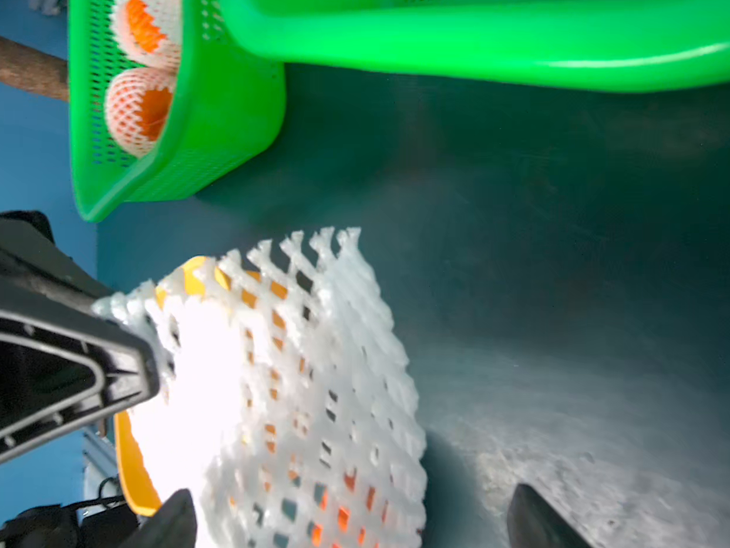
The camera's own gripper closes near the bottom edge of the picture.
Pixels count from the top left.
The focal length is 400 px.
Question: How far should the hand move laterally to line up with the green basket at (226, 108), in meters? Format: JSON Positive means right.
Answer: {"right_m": -0.080}

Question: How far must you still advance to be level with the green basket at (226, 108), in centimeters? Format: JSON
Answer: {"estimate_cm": 22.4}

